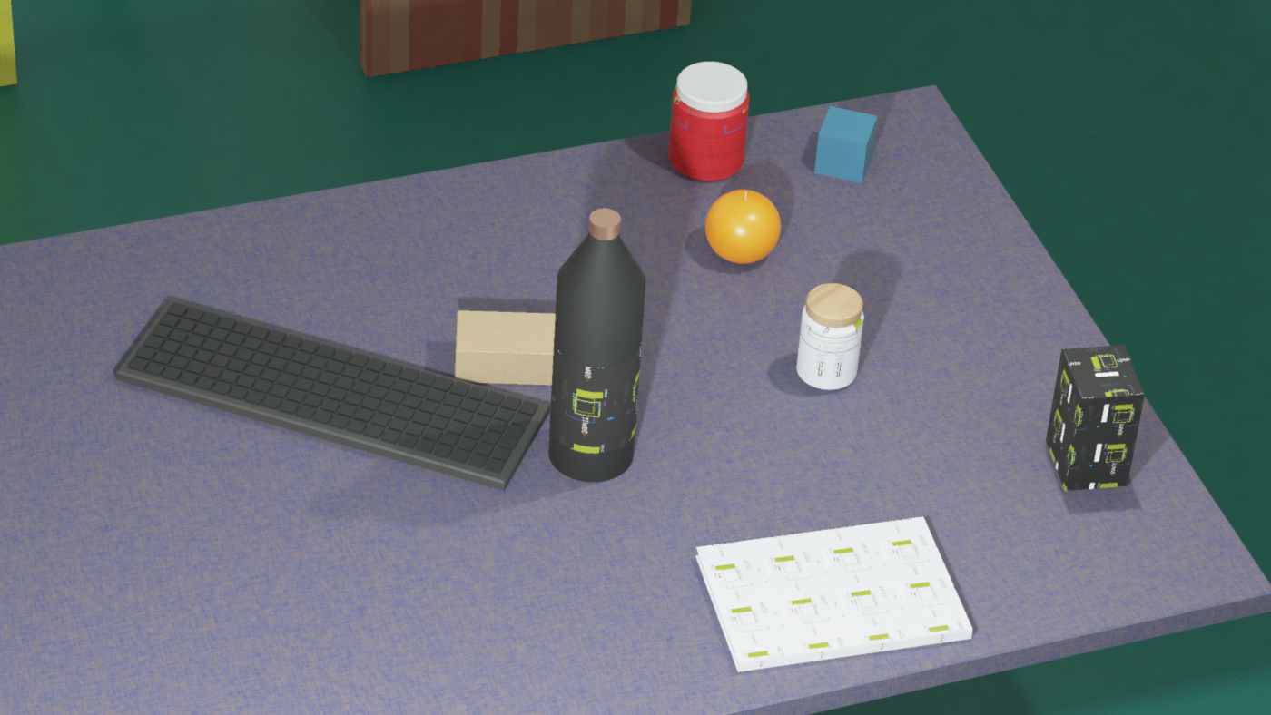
**Question:** What's the z-distance of the keyboard at x=335, y=394 from the camera? Report lengths in feet. Tell me briefly.
**Answer:** 12.2 feet, roughly.

**Question:** The cube at x=845, y=144 is how far from the box at x=1095, y=417? Report lengths in feet. Tell me briefly.
**Answer:** About 1.8 feet.

**Question:** What is the depth value of the box at x=1095, y=417? Report lengths in feet. Tell me briefly.
**Answer:** Around 11.9 feet.

**Question:** Tell me how far into the scene the point at x=257, y=533 sits, measured from the camera. Report lengths in feet. Tell me briefly.
**Answer:** Roughly 11.7 feet.

**Question:** How far into the scene is the cube at x=845, y=144, counting from the camera? Report lengths in feet. Tell me briefly.
**Answer:** Approximately 13.2 feet.

